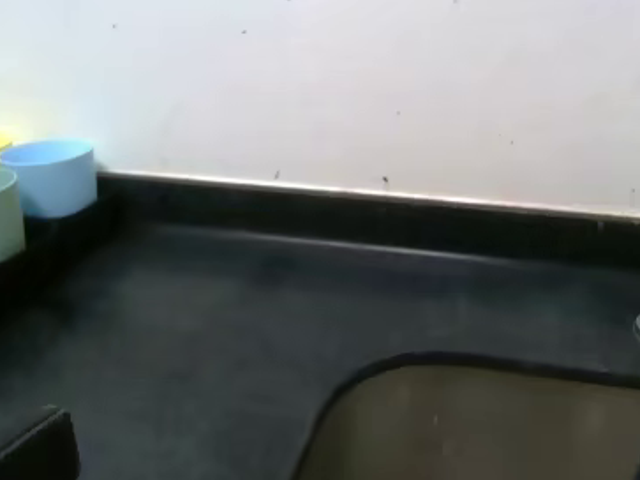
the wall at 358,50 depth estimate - 477 millimeters
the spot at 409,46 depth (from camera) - 465 millimeters
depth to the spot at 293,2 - 475 millimeters
